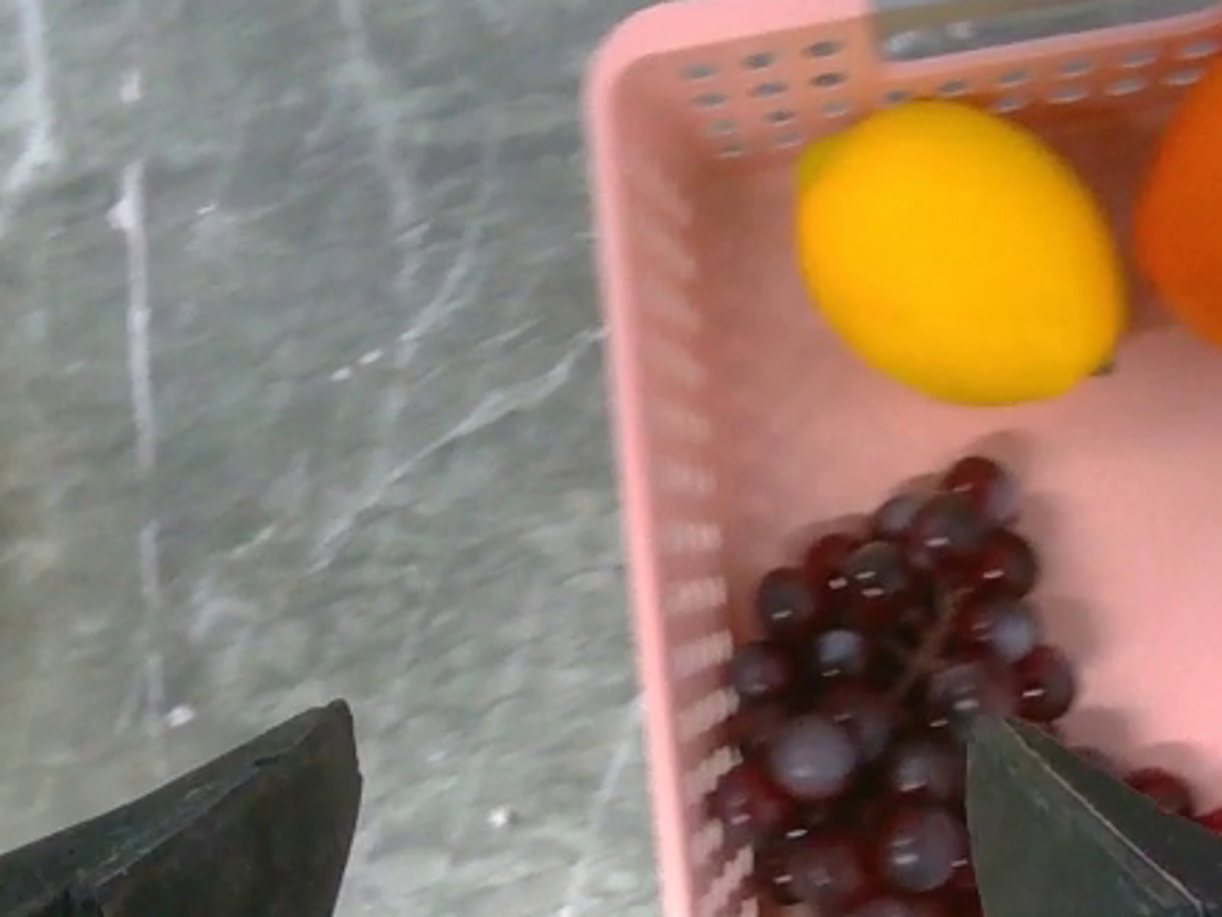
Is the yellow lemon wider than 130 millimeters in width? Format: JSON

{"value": false}

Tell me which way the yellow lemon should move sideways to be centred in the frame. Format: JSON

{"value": "left"}

